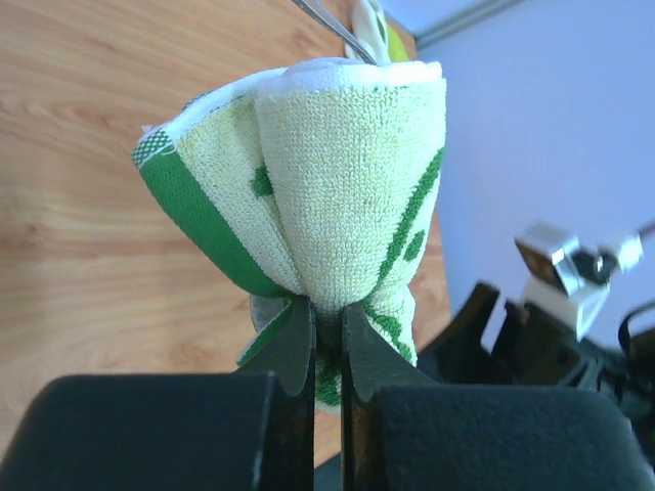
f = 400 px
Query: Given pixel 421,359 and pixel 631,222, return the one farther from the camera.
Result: Pixel 631,222 is farther.
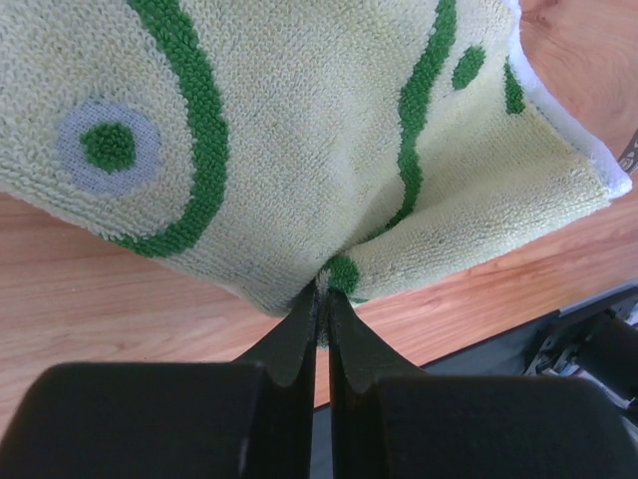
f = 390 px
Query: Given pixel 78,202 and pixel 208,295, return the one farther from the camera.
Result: Pixel 208,295 is farther.
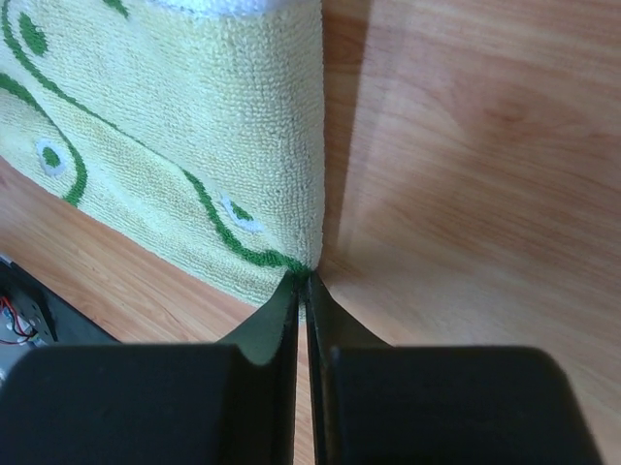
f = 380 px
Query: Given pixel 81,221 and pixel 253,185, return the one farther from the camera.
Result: Pixel 81,221 is farther.
